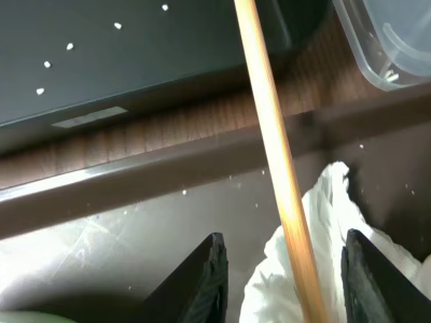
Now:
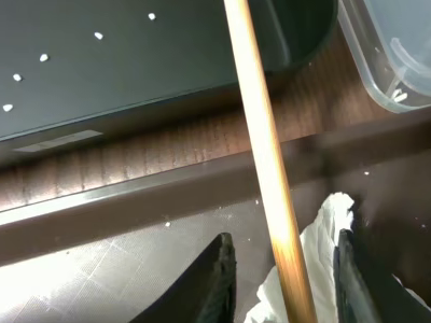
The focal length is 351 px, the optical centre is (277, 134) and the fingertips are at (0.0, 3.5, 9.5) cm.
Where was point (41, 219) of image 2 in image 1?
[72, 186]
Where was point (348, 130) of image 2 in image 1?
[345, 106]
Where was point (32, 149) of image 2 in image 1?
[68, 124]
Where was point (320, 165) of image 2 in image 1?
[320, 138]
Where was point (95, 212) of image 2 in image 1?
[120, 180]
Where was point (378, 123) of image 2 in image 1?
[372, 100]
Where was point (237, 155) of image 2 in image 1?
[245, 130]
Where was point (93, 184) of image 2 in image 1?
[117, 157]
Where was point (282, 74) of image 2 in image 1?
[284, 57]
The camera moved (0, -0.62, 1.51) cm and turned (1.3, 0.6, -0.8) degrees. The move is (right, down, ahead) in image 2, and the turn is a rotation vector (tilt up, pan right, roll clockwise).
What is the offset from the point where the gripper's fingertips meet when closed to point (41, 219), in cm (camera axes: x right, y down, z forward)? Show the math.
Match in image 1: (72, 186)
Lens distortion: small
Without the rotation = (72, 186) rotated by (-1.3, -0.6, 0.8) degrees = (66, 192)
Disparity in y = 192 − 219 = -27 px
Pixels from centre = 192 − 134 = 58 px
Depth = (focal length × move down − pixels from centre × move ahead) ÷ disparity = (351 × (-0.62) − 58 × 1.51) ÷ (-27) = (-217.62 − 87.58) ÷ (-27) = -305.2 ÷ (-27) = 11.3 cm
Right of the camera = (x − centre x) × depth ÷ focal length = (41 − 277) × 11.3 ÷ 351 = -7.6 cm
Down from the camera = (y − centre y) × depth ÷ focal length = (219 − 134) × 11.3 ÷ 351 = 2.7 cm
From the fingertips = (right, down, depth) − fingertips = (-7.6, 2.7, 11.3) − (0.0, 3.5, 9.5) = (-7.6, -0.8, 1.8) cm
Between the fingers? no
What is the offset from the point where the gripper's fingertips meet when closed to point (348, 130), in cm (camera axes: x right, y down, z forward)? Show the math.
Match in image 1: (345, 106)
Lens distortion: small
Without the rotation = (345, 106) rotated by (-1.3, -0.6, 0.8) degrees = (341, 115)
Disparity in y = 115 − 130 = -15 px
Pixels from centre = 115 − 134 = -19 px
Depth = (focal length × move down − pixels from centre × move ahead) ÷ disparity = (351 × (-0.62) − (-19) × 1.51) ÷ (-15) = (-217.62 − (-28.69)) ÷ (-15) = -188.93 ÷ (-15) = 12.6 cm
Right of the camera = (x − centre x) × depth ÷ focal length = (348 − 277) × 12.6 ÷ 351 = 2.5 cm
Down from the camera = (y − centre y) × depth ÷ focal length = (130 − 134) × 12.6 ÷ 351 = -0.1 cm
From the fingertips = (right, down, depth) − fingertips = (2.5, -0.1, 12.6) − (0.0, 3.5, 9.5) = (2.5, -3.6, 3.1) cm
Between the fingers? no
